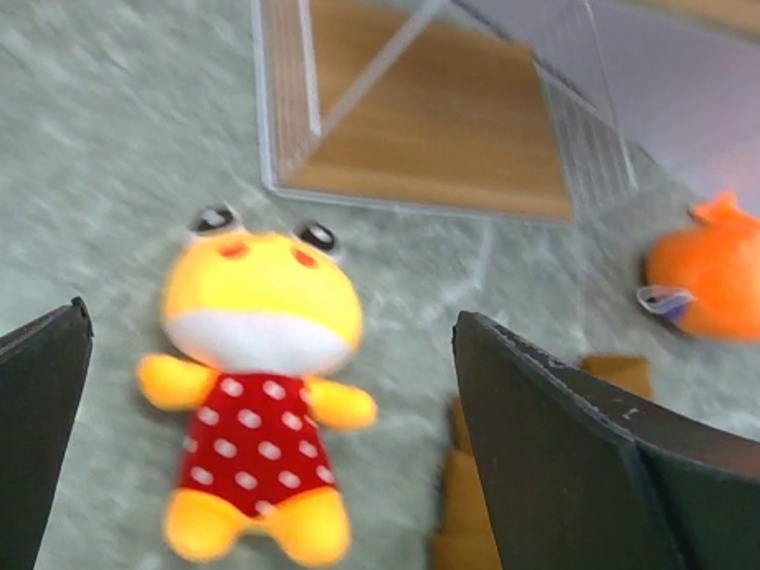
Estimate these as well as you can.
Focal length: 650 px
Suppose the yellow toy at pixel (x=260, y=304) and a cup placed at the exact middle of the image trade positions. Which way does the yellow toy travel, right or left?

right

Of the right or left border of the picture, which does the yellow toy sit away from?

right

